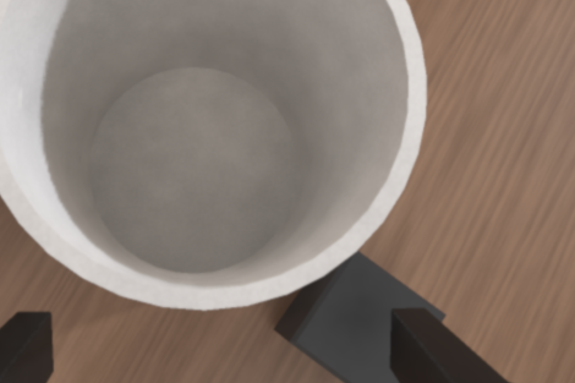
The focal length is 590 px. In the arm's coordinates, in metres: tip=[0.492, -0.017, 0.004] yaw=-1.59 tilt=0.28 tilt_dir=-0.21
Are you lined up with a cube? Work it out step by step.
Cube: pixel (351, 324)
Spot straight below the gripper: (212, 320)
Error right in the picture: about 0.036 m
Error up in the picture: about 0.002 m
Picture right, in the arm's axes = (cos(yaw), sin(yaw)) = (cos(-1.59), sin(-1.59)) = (-0.019, -1.000)
Picture up, in the arm's axes = (-sin(yaw), cos(yaw)) = (1.000, -0.019)
Move = error right * picture right + error up * picture up = 0.036 * (-0.019, -1.000) + 0.002 * (1.000, -0.019) = (0.001, -0.036) m
New position = tip + move = (0.492, -0.017) + (0.001, -0.036) = (0.493, -0.053) m
Distance to move = sqrt(0.001^2 + (-0.036)^2) = 0.036 m
Lined up (within 0.02 m)? 0.036 >= 0.02, so no
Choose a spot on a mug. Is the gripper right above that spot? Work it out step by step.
Mug: pixel (182, 91)
Spot straight below the gripper: (212, 320)
Error right in the picture: about -0.009 m
Error up in the picture: about 0.074 m
Picture right, in the arm's axes = (cos(yaw), sin(yaw)) = (cos(-1.59), sin(-1.59)) = (-0.019, -1.000)
Picture up, in the arm's axes = (-sin(yaw), cos(yaw)) = (1.000, -0.019)
Move = error right * picture right + error up * picture up = -0.009 * (-0.019, -1.000) + 0.074 * (1.000, -0.019) = (0.074, 0.008) m
New position = tip + move = (0.492, -0.017) + (0.074, 0.008) = (0.566, -0.009) m
Distance to move = sqrt(0.074^2 + 0.008^2) = 0.074 m
Lined up (within 0.02 m)? 0.074 >= 0.02, so no
